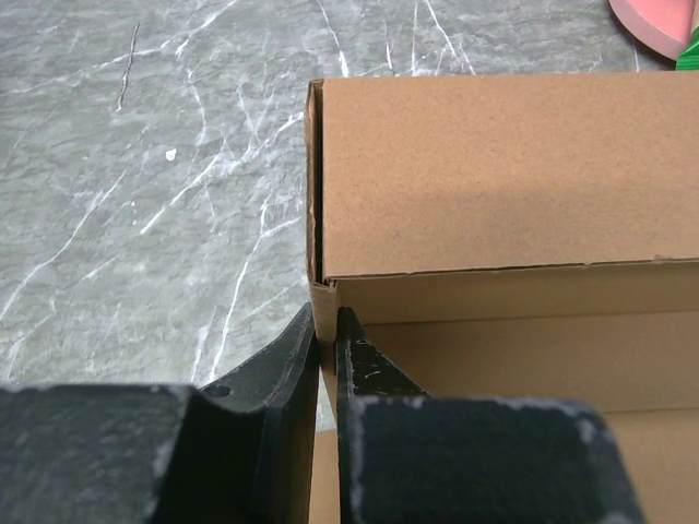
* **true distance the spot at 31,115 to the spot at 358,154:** 35.7 centimetres
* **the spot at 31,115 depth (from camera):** 33.7 centimetres
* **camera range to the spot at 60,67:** 35.9 centimetres
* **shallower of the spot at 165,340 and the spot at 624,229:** the spot at 624,229
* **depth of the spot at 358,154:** 10.5 centimetres
